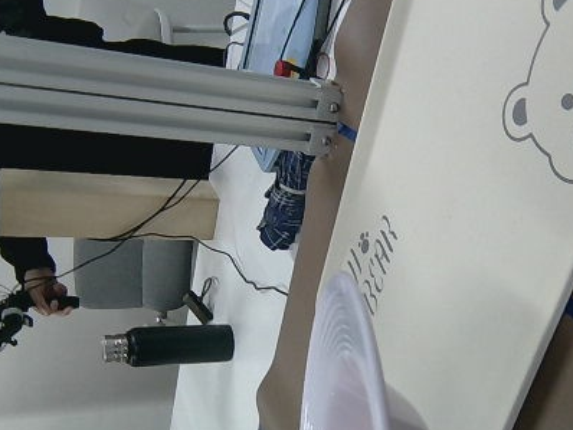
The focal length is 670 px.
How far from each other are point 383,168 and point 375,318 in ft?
0.417

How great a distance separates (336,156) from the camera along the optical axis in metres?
0.636

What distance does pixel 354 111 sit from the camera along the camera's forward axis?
607 millimetres

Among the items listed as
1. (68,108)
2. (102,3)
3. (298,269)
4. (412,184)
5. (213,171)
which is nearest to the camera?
(412,184)

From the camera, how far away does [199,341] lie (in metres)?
1.223

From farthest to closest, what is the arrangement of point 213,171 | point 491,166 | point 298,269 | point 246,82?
point 213,171, point 298,269, point 246,82, point 491,166

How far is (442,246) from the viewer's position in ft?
1.555

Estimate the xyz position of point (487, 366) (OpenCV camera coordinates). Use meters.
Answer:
(0.131, 0.099, 0.423)

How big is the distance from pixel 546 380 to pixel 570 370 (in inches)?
0.82

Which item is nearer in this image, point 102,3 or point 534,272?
point 534,272

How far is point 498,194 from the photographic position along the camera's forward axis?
0.422 m

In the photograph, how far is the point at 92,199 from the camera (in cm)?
126.6

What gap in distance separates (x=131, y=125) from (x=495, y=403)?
368 mm

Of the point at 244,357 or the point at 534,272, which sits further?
the point at 244,357

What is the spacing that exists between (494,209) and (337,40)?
283mm

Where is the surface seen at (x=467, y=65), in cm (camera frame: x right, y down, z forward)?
(12.5, -10.4, 46.0)

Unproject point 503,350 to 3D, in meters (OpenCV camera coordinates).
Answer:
(0.137, 0.086, 0.410)

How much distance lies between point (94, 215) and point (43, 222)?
87mm

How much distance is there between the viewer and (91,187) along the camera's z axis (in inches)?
50.39

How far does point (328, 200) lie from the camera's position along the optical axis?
0.646m

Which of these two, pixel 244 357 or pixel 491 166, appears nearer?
pixel 491 166

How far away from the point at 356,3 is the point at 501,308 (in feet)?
1.083

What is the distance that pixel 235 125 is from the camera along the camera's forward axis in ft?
1.993
